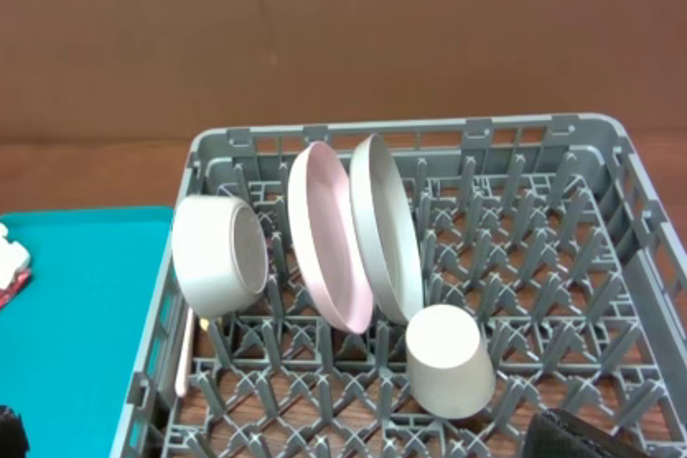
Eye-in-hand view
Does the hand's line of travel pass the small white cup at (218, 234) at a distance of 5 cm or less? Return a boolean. false
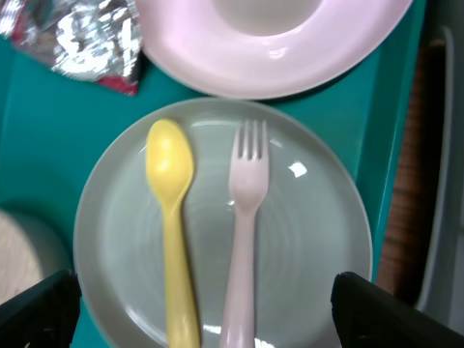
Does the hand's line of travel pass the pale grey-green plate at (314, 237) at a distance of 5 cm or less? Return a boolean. false
